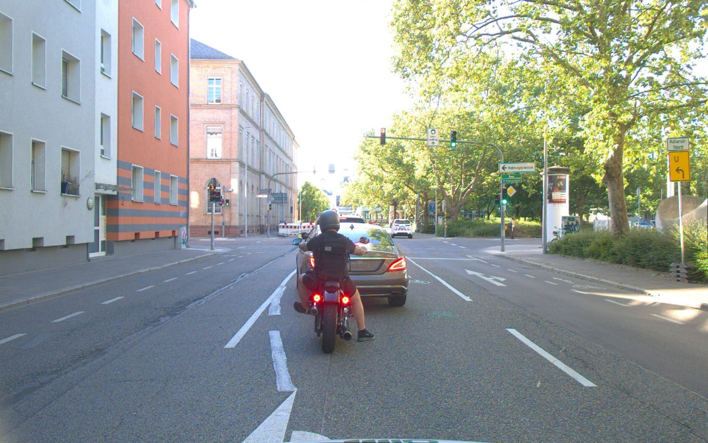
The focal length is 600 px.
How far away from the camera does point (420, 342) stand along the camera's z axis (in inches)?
297

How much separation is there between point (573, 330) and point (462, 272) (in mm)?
9215

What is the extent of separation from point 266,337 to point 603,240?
1638 centimetres

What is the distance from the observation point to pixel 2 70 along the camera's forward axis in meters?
14.8

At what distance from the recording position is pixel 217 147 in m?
54.0

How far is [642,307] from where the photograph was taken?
11.1 meters

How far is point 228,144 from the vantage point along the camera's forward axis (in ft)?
158

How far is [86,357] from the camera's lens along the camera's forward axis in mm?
6925

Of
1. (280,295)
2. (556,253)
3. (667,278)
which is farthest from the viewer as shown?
(556,253)

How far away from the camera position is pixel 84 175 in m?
18.9

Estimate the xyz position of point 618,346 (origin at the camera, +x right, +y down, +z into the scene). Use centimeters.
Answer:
(328, 154, 755)

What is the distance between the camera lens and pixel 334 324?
22.0ft

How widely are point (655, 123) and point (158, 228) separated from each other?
20.9 metres

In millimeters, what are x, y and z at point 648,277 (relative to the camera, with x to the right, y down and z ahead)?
(7776, 1523, 16026)

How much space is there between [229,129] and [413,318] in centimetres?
4130

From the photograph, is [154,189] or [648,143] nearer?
[648,143]

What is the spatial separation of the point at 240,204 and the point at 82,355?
145 ft

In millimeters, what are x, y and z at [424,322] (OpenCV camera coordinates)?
(973, 1496, 8956)

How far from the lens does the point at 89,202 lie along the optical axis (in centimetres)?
1926

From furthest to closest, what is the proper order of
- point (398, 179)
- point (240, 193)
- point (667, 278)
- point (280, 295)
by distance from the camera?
point (398, 179), point (240, 193), point (667, 278), point (280, 295)

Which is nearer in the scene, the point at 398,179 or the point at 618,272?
the point at 618,272

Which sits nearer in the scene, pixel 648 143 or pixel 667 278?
pixel 667 278

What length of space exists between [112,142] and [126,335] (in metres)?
14.9
